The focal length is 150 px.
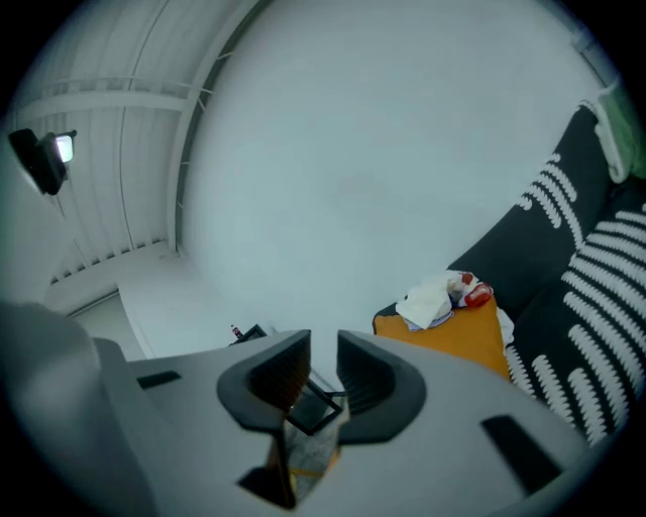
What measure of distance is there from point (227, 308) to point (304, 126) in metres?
1.449

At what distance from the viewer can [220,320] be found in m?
1.264

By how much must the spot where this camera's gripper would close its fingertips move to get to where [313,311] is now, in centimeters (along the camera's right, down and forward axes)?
(-5.4, 22.8, 63.6)

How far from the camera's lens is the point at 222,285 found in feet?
3.599

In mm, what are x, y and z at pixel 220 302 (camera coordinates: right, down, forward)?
(-1033, 459, 1298)

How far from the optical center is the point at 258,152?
585 mm

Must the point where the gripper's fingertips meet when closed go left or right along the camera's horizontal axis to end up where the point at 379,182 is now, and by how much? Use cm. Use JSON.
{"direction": "right", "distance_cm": 17.2}

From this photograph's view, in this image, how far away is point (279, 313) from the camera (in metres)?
0.875

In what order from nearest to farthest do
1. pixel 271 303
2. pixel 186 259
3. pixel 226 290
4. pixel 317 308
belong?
pixel 317 308, pixel 271 303, pixel 226 290, pixel 186 259

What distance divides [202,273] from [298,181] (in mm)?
1354

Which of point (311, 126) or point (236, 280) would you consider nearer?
point (311, 126)

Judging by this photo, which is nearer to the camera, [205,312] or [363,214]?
[363,214]

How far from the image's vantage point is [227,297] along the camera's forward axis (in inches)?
44.15

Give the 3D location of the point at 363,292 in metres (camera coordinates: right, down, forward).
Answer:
(0.152, 0.145, 0.587)

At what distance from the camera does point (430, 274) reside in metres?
0.451

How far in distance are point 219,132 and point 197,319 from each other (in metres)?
1.544

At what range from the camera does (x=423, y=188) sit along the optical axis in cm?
38.1

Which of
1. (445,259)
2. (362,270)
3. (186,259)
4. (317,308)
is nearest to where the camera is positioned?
(445,259)

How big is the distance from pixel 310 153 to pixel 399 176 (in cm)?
31.8

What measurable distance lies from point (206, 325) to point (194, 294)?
1.134ft

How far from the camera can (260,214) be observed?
0.692 meters

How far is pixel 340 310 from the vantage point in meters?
0.666

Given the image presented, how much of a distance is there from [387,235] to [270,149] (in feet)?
1.939

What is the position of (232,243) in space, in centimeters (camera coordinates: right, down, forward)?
(-58.2, -7.5, 87.1)

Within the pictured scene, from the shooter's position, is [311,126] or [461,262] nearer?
[461,262]

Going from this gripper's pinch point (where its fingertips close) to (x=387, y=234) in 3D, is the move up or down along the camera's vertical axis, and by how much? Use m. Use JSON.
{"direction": "up", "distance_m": 0.122}

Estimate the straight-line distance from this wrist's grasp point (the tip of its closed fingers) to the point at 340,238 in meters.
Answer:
0.469
